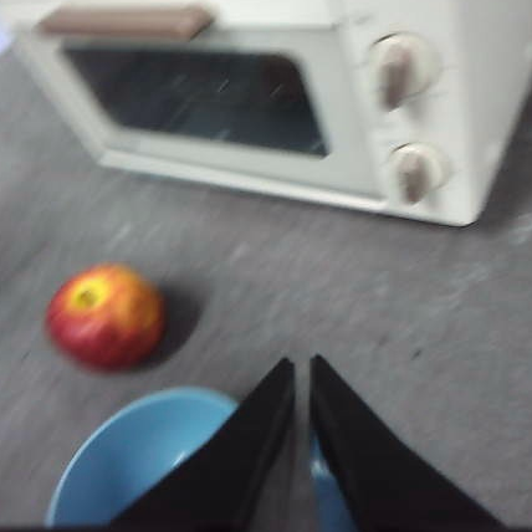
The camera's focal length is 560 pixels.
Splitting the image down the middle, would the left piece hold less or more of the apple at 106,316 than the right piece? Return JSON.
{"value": "more"}
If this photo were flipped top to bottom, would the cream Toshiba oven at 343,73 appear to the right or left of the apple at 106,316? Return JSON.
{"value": "right"}
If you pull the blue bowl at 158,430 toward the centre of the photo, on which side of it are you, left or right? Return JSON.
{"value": "right"}
